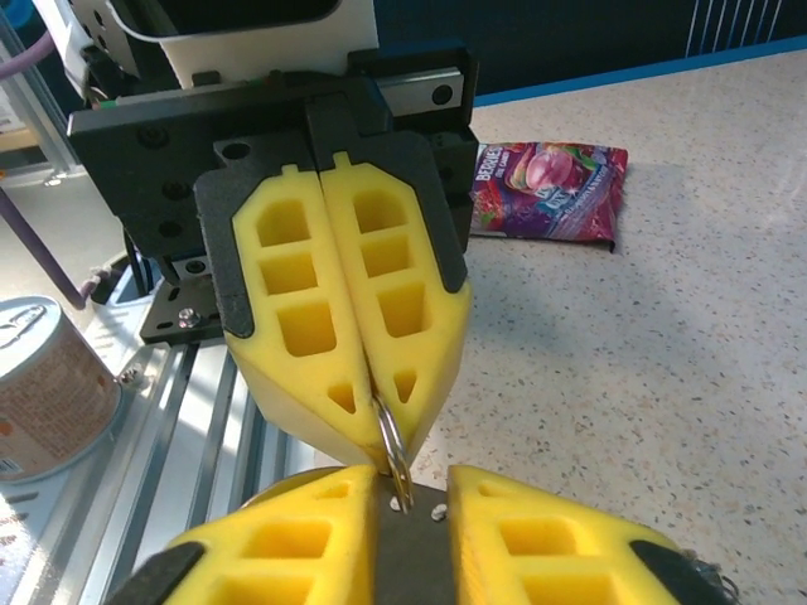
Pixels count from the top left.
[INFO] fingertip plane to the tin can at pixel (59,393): 126 mm
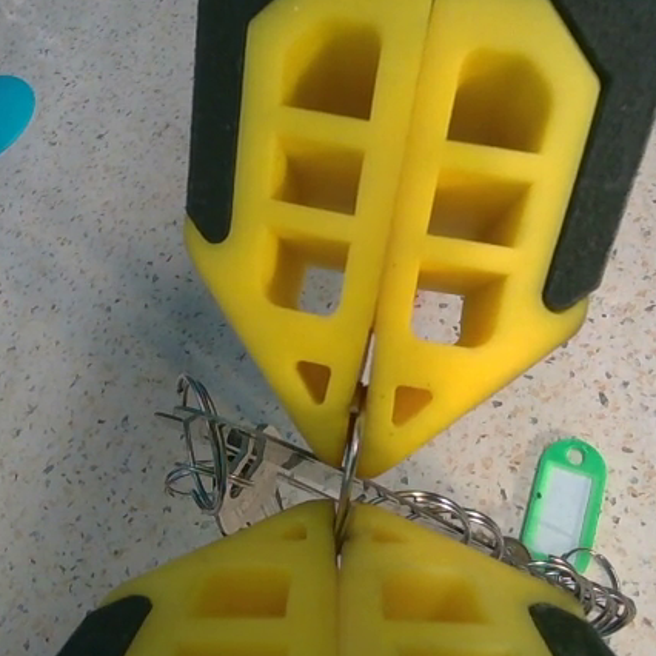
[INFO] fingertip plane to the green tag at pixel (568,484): 93 mm
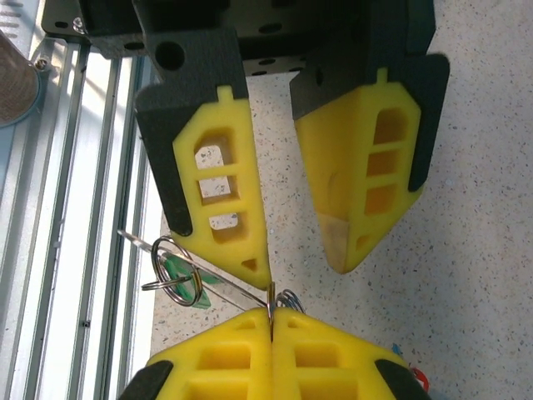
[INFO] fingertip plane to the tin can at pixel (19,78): 203 mm
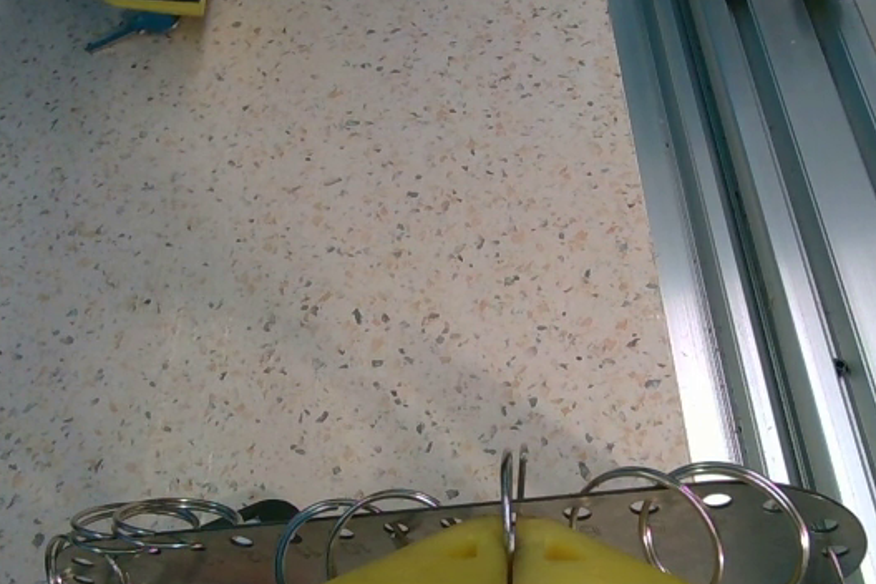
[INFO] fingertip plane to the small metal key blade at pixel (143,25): 225 mm
